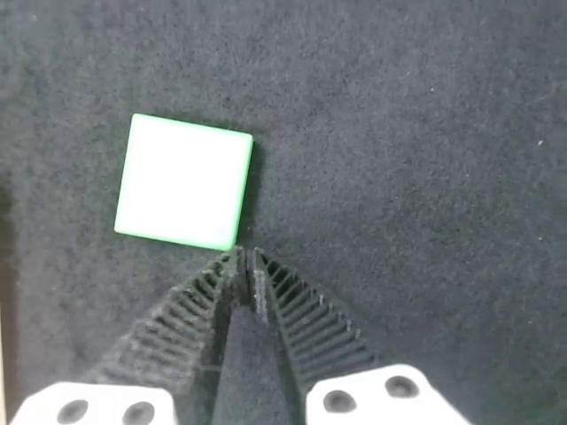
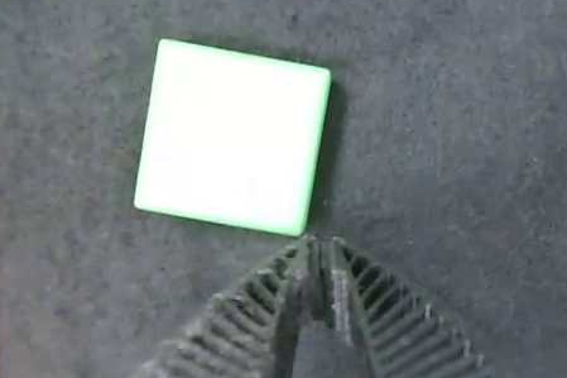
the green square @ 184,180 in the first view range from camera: 0.120 m
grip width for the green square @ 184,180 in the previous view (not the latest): 0.036 m
